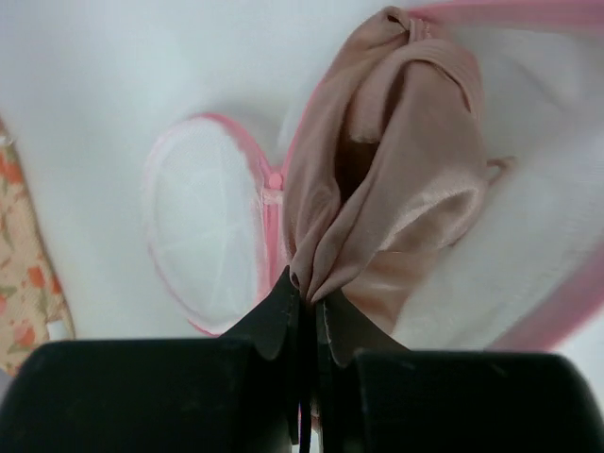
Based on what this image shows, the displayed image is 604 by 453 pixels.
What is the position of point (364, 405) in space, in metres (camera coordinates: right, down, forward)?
(0.005, 0.015, 0.031)

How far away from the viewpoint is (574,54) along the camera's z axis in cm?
17.6

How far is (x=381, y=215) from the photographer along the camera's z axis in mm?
115

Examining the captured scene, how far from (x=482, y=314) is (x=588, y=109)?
122 mm

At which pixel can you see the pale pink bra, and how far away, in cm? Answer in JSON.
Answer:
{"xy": [387, 180], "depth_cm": 11.8}

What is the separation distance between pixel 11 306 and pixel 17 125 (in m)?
0.18

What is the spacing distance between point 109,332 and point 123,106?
22.1 cm

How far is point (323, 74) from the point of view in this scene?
0.739 feet

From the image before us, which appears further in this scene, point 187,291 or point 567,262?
point 187,291

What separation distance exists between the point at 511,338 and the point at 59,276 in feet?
1.34

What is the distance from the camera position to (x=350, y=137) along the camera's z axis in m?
0.13

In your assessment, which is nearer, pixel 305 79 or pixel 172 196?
pixel 305 79

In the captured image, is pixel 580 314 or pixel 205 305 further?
pixel 205 305

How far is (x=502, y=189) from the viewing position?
0.20 metres

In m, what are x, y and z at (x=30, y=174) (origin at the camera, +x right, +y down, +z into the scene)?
(-0.272, -0.052, 0.359)

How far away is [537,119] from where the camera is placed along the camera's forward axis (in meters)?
0.19

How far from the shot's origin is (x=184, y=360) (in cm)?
3.3

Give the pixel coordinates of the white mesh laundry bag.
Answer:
(528, 237)

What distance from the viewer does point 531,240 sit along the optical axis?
20.1 centimetres
